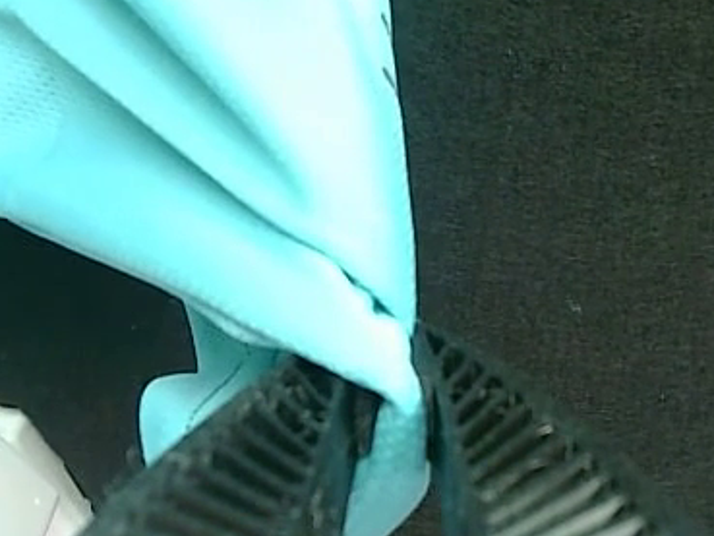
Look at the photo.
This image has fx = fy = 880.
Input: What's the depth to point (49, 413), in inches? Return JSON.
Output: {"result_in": 9.9}
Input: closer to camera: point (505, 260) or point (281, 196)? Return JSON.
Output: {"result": "point (281, 196)"}
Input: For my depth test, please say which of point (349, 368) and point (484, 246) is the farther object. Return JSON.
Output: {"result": "point (484, 246)"}
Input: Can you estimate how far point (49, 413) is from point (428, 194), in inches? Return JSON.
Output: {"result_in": 4.7}
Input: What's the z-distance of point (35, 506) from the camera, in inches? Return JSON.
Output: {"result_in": 9.4}
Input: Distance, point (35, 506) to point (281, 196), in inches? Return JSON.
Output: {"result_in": 6.0}
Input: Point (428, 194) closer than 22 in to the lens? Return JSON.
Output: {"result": true}
